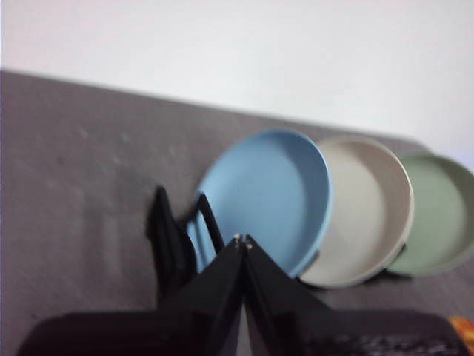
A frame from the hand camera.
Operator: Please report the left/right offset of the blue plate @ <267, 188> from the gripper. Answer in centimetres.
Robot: Probably 3.0 centimetres to the right.
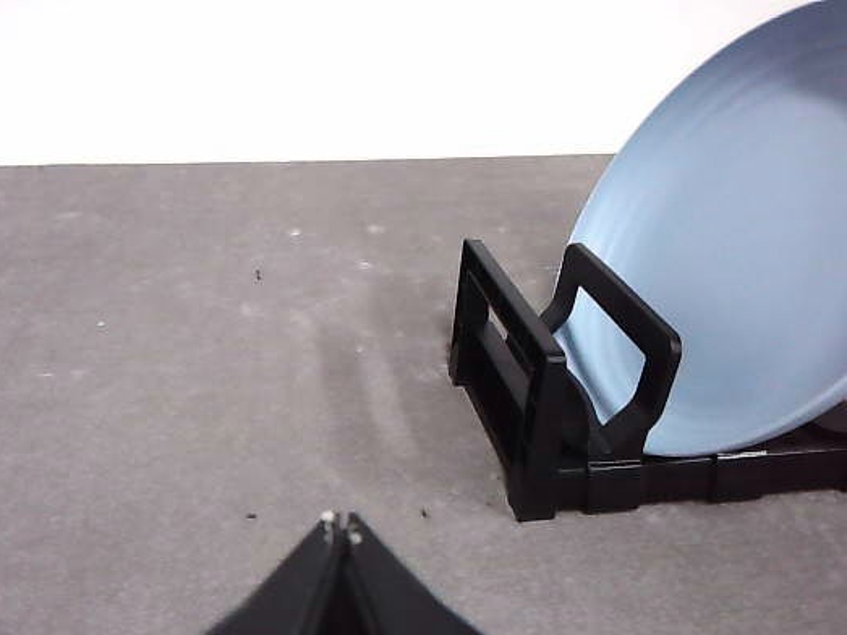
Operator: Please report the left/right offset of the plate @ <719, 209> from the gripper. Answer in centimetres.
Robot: Probably 17.6 centimetres to the right.
